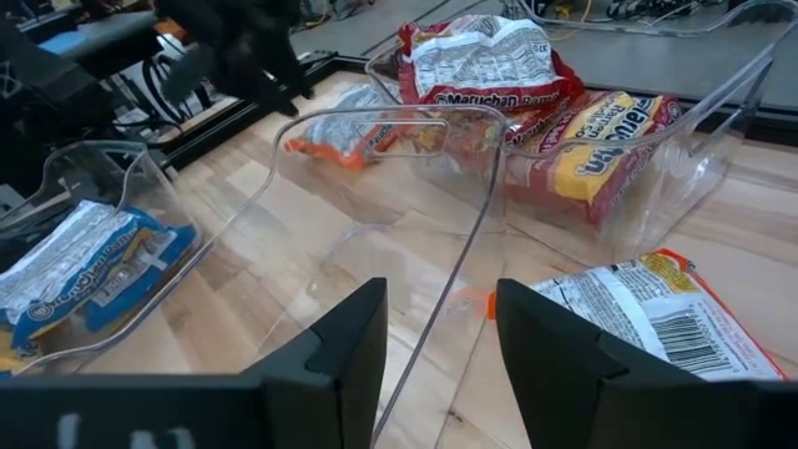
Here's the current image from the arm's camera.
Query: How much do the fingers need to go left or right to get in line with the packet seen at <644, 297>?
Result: Right 0.116 meters
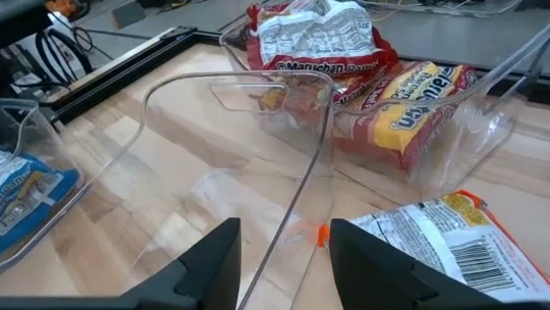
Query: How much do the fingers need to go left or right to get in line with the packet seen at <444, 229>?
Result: Right 0.113 meters
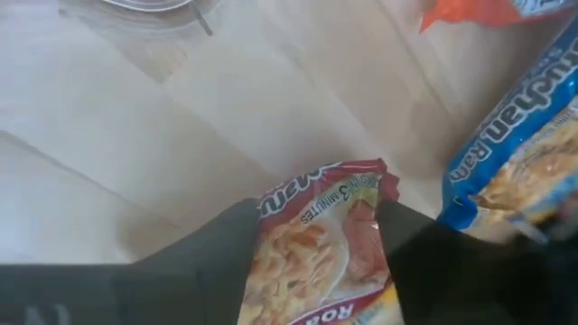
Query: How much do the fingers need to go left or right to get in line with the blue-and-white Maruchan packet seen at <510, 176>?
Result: Right 0.090 meters
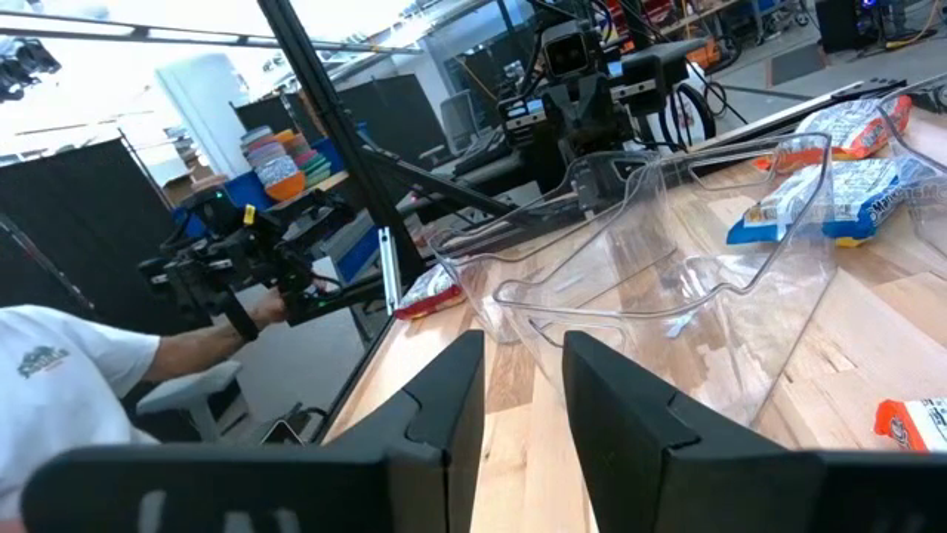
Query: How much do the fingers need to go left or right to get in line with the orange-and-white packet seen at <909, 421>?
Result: Right 0.195 meters
